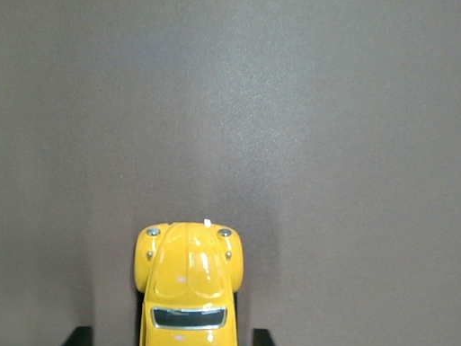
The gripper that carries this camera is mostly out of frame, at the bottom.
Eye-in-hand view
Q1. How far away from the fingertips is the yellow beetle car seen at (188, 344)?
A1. The gap from the gripper tips to the yellow beetle car seen at (188, 344) is around 39 millimetres.

